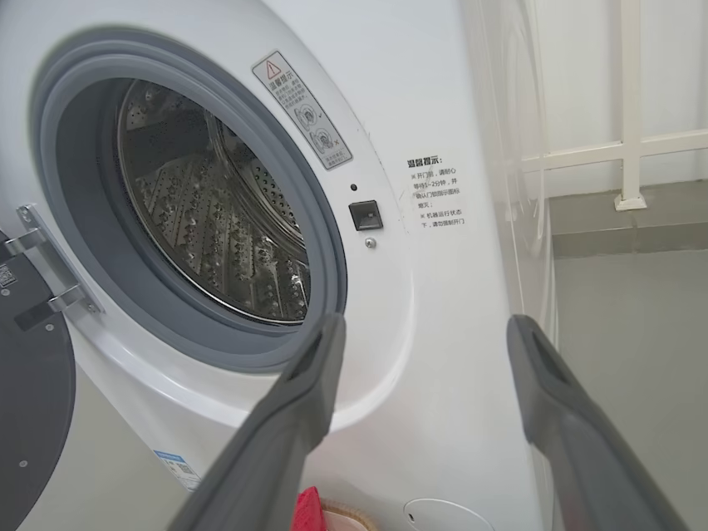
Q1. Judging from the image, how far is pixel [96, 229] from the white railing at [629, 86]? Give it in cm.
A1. Looks like 91 centimetres.

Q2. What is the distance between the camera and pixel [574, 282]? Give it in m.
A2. Pixel [574, 282] sits about 0.87 metres away.

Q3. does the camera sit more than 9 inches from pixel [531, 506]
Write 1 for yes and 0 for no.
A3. 1

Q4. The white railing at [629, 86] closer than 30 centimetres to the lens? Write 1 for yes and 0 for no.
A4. 0

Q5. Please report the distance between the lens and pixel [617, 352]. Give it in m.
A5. About 0.65 metres from the camera.

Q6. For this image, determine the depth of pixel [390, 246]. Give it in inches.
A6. Approximately 12 inches.

